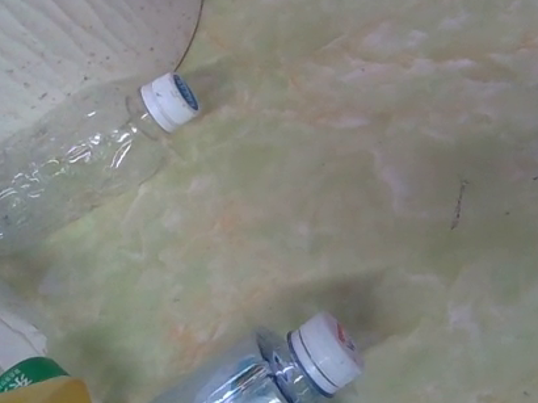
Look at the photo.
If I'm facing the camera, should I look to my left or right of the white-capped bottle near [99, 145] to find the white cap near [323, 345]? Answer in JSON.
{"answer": "left"}
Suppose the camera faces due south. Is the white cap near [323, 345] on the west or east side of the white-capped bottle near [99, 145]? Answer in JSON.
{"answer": "west"}
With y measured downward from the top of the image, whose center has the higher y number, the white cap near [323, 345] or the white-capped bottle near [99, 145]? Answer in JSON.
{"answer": "the white cap"}
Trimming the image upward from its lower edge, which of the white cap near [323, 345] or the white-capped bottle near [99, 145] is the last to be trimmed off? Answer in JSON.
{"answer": "the white-capped bottle"}
